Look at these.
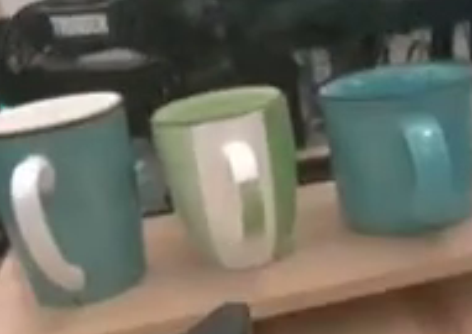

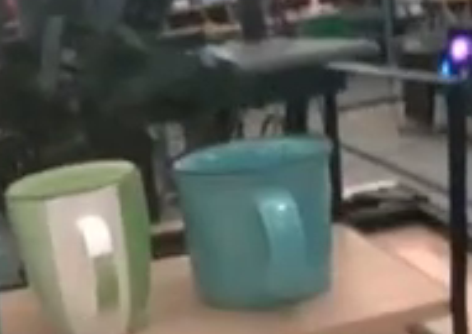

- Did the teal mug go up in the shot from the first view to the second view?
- No.
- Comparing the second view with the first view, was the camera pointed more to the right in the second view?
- Yes.
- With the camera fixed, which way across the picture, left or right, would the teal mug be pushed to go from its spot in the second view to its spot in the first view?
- Right.
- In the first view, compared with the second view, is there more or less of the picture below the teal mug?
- More.
